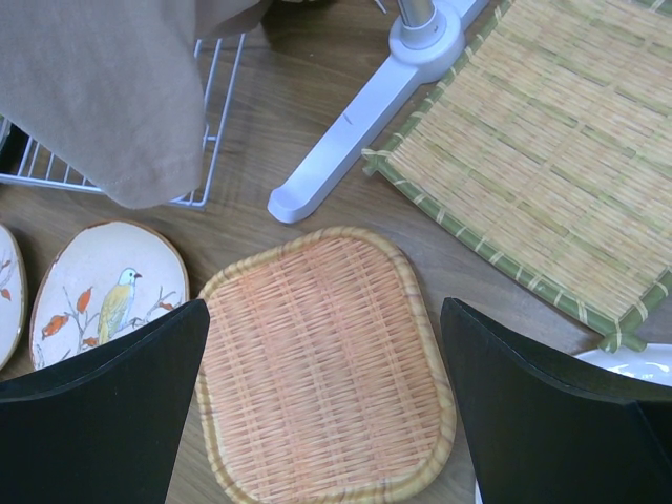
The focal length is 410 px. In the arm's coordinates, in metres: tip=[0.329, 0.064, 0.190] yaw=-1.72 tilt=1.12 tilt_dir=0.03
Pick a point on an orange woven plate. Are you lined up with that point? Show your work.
Orange woven plate: at (326, 394)
Spot straight below the gripper: (406, 325)
Gap right in the picture ≈ -0.066 m
Gap up in the picture ≈ -0.050 m
Picture right, in the arm's axes = (cos(yaw), sin(yaw)) = (cos(-1.72), sin(-1.72)) = (-0.149, -0.989)
Picture up, in the arm's axes = (-sin(yaw), cos(yaw)) = (0.989, -0.149)
Move = gap right · picture right + gap up · picture up = -0.066 · (-0.149, -0.989) + (-0.050) · (0.989, -0.149) = (-0.040, 0.073) m
Goal = tip + move = (0.329, 0.064) + (-0.040, 0.073) = (0.289, 0.137) m
Length of the move = √((-0.040)² + 0.073²) = 0.083 m
Lined up (within 0.02 m)? 0.083 ≥ 0.02, so no
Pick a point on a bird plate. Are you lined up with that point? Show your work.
Bird plate: at (118, 277)
Spot straight below the gripper: (406, 325)
Gap right in the picture ≈ -0.286 m
Gap up in the picture ≈ 0.053 m
Picture right, in the arm's axes = (cos(yaw), sin(yaw)) = (cos(-1.72), sin(-1.72)) = (-0.149, -0.989)
Picture up, in the arm's axes = (-sin(yaw), cos(yaw)) = (0.989, -0.149)
Move = gap right · picture right + gap up · picture up = -0.286 · (-0.149, -0.989) + 0.053 · (0.989, -0.149) = (0.095, 0.275) m
Goal = tip + move = (0.329, 0.064) + (0.095, 0.275) = (0.424, 0.339) m
Length of the move = √(0.095² + 0.275²) = 0.291 m
Lined up (within 0.02 m)? 0.291 ≥ 0.02, so no
